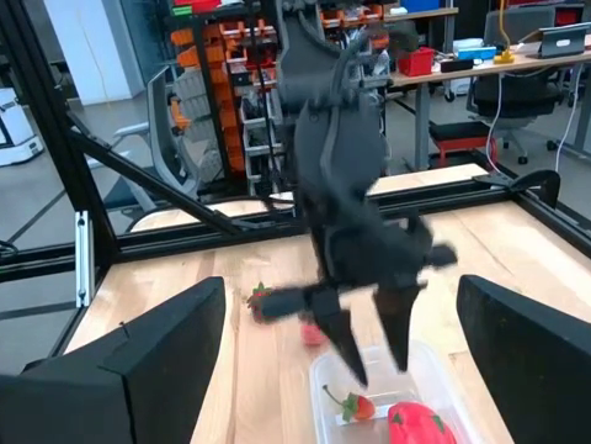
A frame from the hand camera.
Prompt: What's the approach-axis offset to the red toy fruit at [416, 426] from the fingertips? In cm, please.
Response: 14.5 centimetres

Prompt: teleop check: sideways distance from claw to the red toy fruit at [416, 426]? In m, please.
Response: right: 0.081 metres

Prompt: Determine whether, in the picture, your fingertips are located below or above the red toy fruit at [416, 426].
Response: above

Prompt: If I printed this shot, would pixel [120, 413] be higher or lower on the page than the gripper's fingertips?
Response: lower

